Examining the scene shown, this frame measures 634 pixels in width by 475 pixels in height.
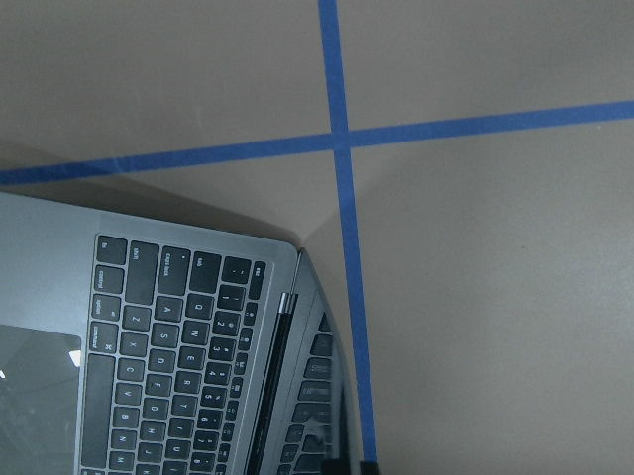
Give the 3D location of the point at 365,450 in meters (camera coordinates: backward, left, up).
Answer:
(-0.338, -0.035, -0.156)

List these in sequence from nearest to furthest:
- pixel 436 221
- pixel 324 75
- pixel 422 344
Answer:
1. pixel 324 75
2. pixel 436 221
3. pixel 422 344

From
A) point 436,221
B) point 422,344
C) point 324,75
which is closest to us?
point 324,75

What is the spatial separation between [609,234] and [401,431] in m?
0.191

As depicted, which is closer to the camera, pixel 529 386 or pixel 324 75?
pixel 324 75

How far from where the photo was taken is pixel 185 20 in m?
0.256

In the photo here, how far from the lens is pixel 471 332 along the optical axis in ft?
0.998

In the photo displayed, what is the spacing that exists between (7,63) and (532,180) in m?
0.316

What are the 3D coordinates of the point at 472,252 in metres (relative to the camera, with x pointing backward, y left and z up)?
(-0.288, -0.097, -0.008)

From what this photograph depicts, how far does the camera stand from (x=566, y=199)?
10.82 inches

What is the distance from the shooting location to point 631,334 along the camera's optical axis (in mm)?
299

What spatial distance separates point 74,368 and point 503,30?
0.313 metres

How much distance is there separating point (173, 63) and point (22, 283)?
151 millimetres

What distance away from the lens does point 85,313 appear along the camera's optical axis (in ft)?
0.867

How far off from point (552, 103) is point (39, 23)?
0.294 meters

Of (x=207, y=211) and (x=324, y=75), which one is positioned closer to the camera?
(x=324, y=75)

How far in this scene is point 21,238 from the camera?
25.1 cm

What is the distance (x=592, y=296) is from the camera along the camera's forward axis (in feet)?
0.960

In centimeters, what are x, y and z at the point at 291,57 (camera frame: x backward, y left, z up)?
(-25.9, 1.4, 10.2)

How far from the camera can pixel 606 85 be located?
0.836 ft

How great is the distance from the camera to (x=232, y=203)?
0.286 meters

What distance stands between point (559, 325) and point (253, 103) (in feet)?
0.786

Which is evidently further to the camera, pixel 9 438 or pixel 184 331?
pixel 9 438
